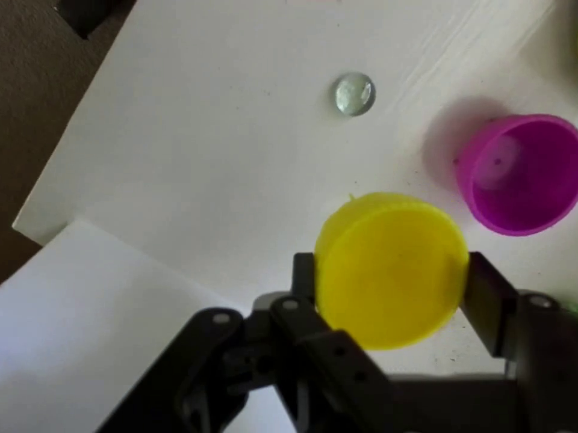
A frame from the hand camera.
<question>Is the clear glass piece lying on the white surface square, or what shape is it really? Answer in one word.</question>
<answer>Round</answer>
<question>Report the depth value at the yellow bowl at (392, 282). Report lengths in cm. Tell me briefly.</question>
<answer>About 16.2 cm from the camera.</answer>
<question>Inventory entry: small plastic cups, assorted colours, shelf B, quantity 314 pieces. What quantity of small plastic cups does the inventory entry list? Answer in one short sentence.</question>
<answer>The entry lists 314 pieces.</answer>
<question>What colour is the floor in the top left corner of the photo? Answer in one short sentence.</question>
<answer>The floor is brown.</answer>
<question>Determine the additional camera distance of the spot at pixel (436, 18) over the spot at pixel (565, 415). Report lengths in cm. Tell me briefly.</question>
<answer>13.9 cm.</answer>
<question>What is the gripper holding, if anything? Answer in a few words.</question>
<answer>A yellow cup or bowl</answer>
<question>Report the depth value at the purple bowl at (541, 168). Report lengths in cm. Tell me briefly.</question>
<answer>Maybe 22.8 cm.</answer>
